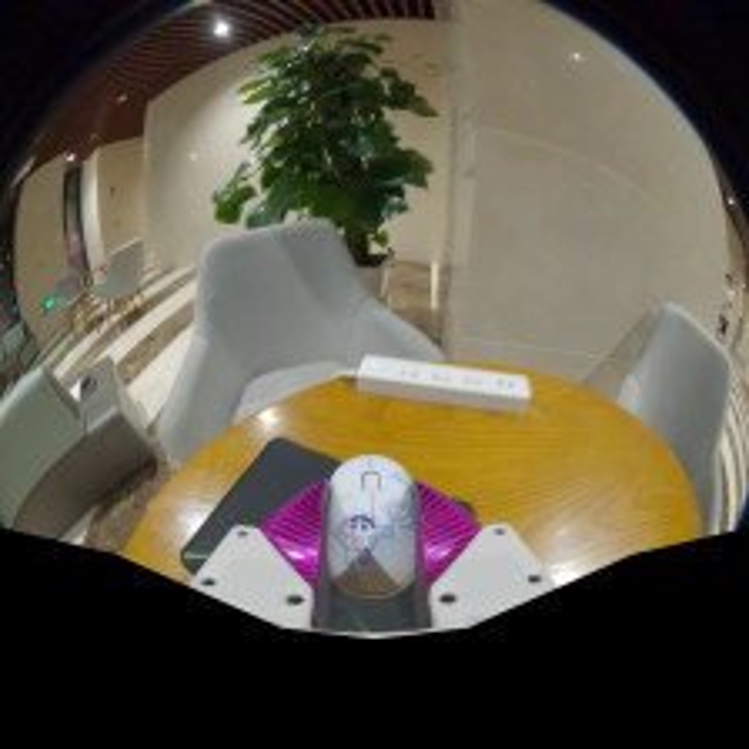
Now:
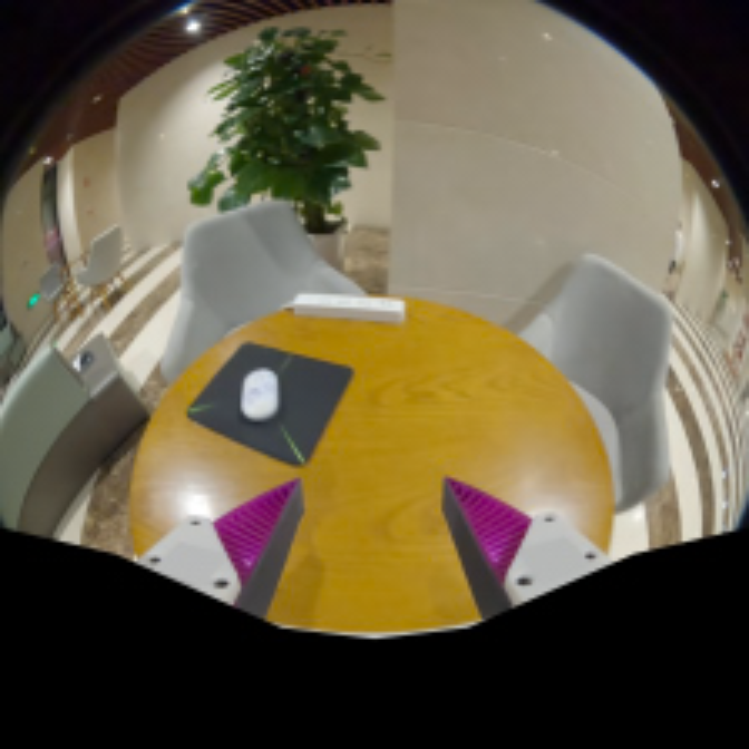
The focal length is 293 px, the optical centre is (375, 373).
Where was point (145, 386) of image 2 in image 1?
[154, 422]
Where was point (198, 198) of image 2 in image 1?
[224, 215]
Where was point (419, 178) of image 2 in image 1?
[506, 202]
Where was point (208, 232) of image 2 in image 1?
[231, 252]
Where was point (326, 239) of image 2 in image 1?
[371, 272]
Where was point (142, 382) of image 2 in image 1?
[151, 417]
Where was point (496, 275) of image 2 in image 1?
[580, 328]
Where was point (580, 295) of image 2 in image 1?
[663, 354]
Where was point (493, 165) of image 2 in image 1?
[586, 194]
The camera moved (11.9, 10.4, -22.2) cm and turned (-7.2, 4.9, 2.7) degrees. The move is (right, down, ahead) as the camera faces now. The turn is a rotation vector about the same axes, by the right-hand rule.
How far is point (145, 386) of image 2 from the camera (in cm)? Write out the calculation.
Same point in image 1: (154, 422)
Lens distortion: too large to triangulate
Estimated depth ≈ 148.1 cm
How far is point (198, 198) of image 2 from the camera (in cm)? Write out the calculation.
Same point in image 1: (224, 215)
Lens distortion: too large to triangulate
Estimated depth ≈ 124.5 cm
